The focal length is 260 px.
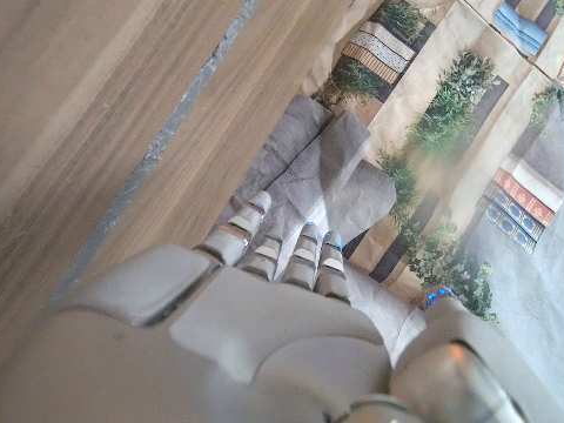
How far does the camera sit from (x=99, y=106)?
17.7 centimetres

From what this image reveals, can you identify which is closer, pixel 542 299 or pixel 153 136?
pixel 153 136

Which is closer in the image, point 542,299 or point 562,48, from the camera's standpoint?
point 542,299

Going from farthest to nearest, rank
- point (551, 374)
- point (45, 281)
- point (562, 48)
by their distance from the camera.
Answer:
point (562, 48), point (551, 374), point (45, 281)

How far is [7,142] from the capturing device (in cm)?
14.6

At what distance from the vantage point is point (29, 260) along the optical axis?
0.631 feet

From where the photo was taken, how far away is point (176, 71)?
215mm

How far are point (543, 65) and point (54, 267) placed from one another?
82.9cm

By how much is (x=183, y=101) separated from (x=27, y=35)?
0.373 ft

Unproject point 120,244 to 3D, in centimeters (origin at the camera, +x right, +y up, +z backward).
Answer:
(-15.0, -3.0, -27.2)

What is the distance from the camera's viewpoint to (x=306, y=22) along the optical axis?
1.263 feet

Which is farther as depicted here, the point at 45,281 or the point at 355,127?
the point at 355,127

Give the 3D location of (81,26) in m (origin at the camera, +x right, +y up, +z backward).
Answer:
(-0.096, 0.083, -0.146)

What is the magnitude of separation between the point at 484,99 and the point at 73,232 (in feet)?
2.205

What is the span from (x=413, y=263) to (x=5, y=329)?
505 mm

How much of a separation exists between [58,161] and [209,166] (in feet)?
0.603

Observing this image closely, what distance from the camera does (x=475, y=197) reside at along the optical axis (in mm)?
465

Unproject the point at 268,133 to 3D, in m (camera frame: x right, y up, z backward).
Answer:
(-0.021, 0.132, -0.494)

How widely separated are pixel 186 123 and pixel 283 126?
11.28 inches

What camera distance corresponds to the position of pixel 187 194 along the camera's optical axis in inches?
13.36

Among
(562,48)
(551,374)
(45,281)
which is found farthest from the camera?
(562,48)

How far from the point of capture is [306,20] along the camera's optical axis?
0.380 metres

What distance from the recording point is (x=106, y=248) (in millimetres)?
255
